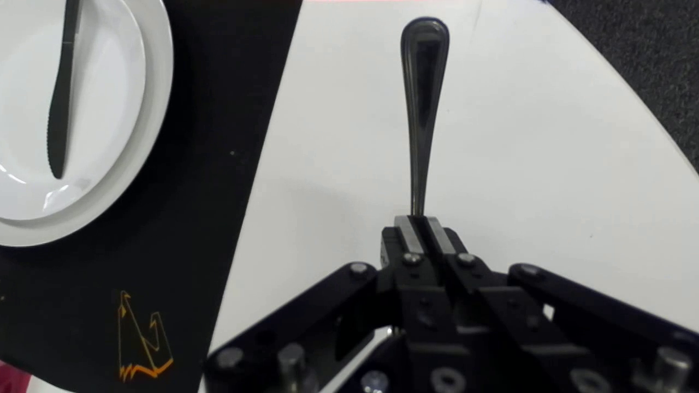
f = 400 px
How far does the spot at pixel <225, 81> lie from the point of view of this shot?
Approximately 29 cm
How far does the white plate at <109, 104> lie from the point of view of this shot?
Approximately 30 cm
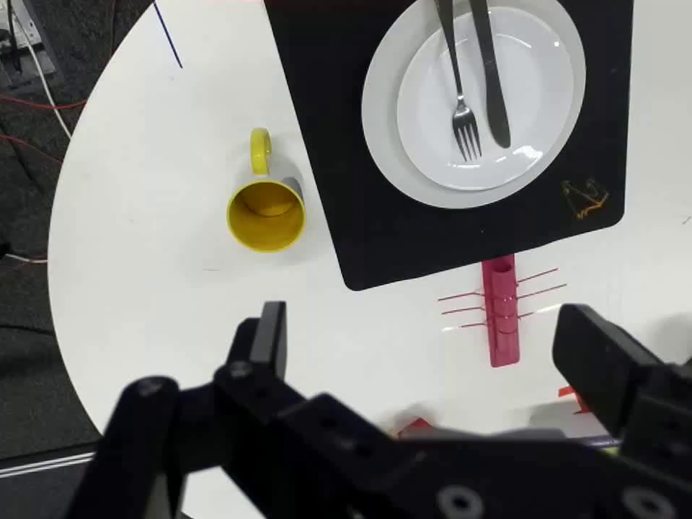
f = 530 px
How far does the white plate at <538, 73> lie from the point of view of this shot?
Approximately 55 cm
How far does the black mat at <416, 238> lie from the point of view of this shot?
Approximately 65 cm
